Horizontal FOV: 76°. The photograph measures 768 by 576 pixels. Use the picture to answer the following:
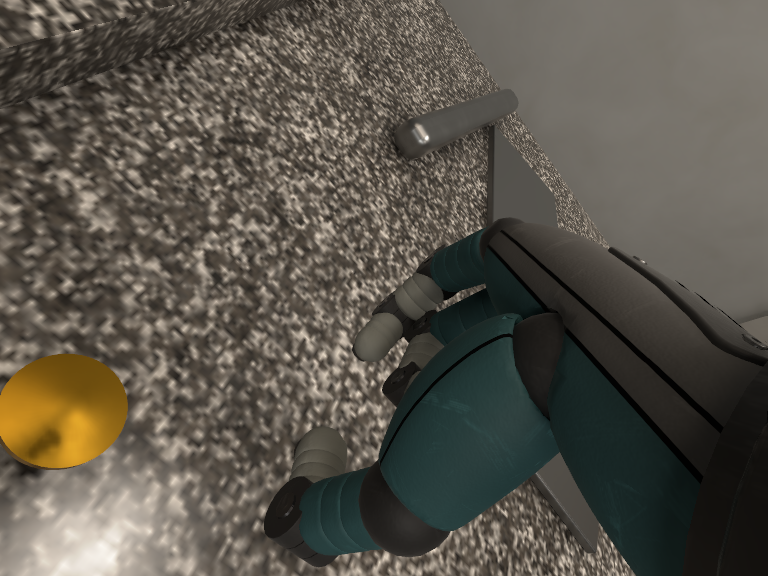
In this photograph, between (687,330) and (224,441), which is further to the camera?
(224,441)

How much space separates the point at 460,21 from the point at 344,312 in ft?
6.04

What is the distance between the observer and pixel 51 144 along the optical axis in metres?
0.33

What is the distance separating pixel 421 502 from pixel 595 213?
2.37 m

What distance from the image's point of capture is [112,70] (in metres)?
0.39

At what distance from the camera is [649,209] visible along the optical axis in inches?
83.79

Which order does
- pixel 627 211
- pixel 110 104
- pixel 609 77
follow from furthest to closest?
pixel 627 211 > pixel 609 77 > pixel 110 104

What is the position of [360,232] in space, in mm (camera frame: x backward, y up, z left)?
(-534, 61, 26)

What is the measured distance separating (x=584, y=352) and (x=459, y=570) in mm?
449

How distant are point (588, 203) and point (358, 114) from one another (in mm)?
1841

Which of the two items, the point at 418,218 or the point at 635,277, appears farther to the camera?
the point at 418,218

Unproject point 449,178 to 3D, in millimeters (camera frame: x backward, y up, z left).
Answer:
(-747, 167, -100)

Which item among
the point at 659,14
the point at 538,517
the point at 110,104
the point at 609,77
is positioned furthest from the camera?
the point at 609,77

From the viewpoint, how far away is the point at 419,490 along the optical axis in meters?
0.08

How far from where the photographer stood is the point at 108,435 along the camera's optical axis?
248 mm

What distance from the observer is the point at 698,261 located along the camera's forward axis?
2.20 metres

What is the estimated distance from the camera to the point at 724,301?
227.0cm

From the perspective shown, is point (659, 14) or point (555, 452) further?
point (659, 14)

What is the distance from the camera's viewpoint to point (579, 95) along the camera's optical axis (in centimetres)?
194.8

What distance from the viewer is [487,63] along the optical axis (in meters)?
1.99

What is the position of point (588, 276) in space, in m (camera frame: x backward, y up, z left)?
(-0.080, 0.002, -0.034)

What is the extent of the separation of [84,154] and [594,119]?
204.2 centimetres

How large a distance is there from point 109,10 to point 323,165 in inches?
9.52
